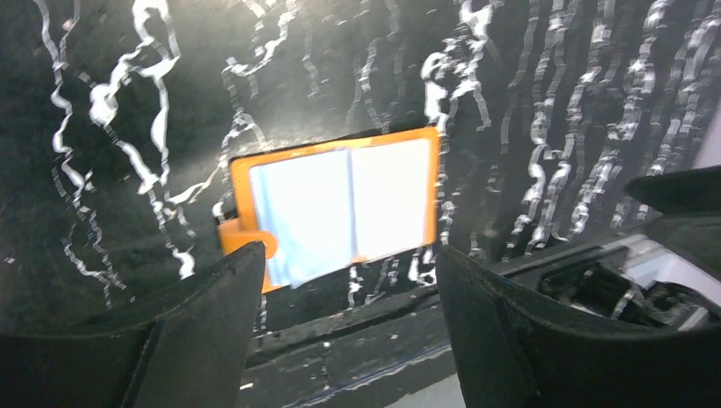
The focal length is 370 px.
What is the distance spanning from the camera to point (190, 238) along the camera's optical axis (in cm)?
24.0

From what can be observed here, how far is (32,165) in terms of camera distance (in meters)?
0.19

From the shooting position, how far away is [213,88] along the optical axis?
8.41 inches

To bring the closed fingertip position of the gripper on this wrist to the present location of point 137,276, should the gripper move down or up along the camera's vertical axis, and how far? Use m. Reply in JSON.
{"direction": "down", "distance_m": 0.026}

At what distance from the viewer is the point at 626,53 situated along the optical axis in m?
0.38

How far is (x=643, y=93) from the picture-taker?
422 millimetres

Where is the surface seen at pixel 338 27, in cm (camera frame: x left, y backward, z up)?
(1.0, -23.4, 11.5)

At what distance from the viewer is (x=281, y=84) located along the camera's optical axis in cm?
23.1

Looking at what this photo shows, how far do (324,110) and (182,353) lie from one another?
0.20 metres

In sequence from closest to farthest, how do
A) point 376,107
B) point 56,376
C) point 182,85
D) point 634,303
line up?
1. point 56,376
2. point 182,85
3. point 376,107
4. point 634,303

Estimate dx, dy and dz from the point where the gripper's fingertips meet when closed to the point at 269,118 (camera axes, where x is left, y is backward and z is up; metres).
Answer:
(0.051, -0.086, 0.075)

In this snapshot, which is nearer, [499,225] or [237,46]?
[237,46]

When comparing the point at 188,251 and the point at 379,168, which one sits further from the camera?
the point at 379,168

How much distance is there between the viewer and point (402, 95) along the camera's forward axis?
274 millimetres

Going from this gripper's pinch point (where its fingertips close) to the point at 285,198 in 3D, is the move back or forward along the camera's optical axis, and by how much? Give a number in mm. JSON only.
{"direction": "forward", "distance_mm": 97}

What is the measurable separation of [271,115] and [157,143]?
69 millimetres

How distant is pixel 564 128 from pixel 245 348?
15.16 inches

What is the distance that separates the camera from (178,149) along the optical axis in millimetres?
216

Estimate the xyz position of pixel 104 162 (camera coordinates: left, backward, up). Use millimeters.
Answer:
(138, -201, 25)

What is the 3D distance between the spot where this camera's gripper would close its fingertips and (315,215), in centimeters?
11.5

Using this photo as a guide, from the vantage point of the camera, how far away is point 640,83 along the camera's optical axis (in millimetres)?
413

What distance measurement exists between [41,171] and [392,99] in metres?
0.22

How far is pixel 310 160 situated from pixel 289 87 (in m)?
0.05

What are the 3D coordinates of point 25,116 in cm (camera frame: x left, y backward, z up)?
(16.2, -17.9, 4.5)

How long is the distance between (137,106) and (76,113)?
28 millimetres

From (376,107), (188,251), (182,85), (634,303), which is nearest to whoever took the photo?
(182,85)
